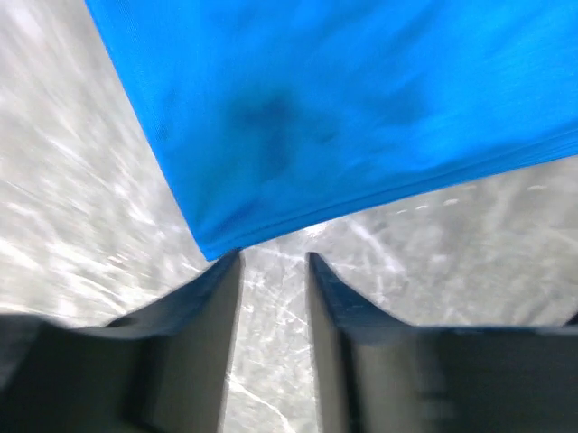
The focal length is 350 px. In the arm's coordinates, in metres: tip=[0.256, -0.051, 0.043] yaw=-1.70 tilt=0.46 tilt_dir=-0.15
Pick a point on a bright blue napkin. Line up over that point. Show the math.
Bright blue napkin: at (292, 115)
Going straight down, the gripper lands at: (276, 222)
Error right in the image ≈ 0.008 m
Error up in the image ≈ 0.055 m
Image right, in the arm's axes = (cos(yaw), sin(yaw)) = (cos(-1.70), sin(-1.70)) = (-0.129, -0.992)
Image up, in the arm's axes = (-sin(yaw), cos(yaw)) = (0.992, -0.129)
Move = error right · image right + error up · image up = 0.008 · (-0.129, -0.992) + 0.055 · (0.992, -0.129) = (0.054, -0.015) m
New position = tip + move = (0.256, -0.051) + (0.054, -0.015) = (0.310, -0.066) m
Length of the move = √(0.054² + (-0.015)²) = 0.056 m
Lined up to begin with (within 0.02 m)? 0.056 ≥ 0.02, so no
